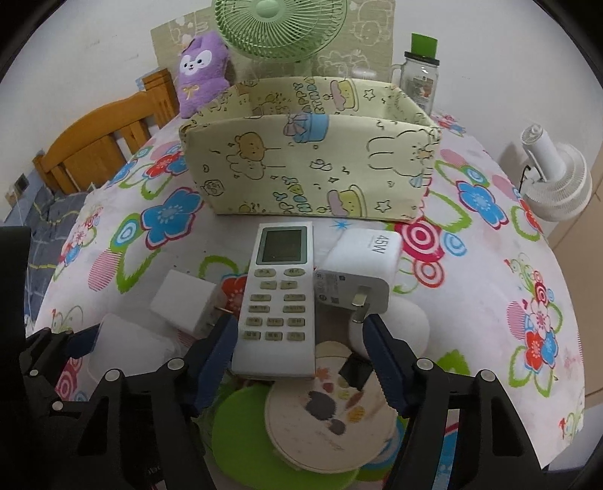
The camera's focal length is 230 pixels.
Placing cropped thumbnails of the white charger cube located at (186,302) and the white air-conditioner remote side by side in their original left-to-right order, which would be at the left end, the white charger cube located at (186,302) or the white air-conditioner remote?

The white charger cube

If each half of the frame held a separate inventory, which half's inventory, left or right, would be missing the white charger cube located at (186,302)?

Right

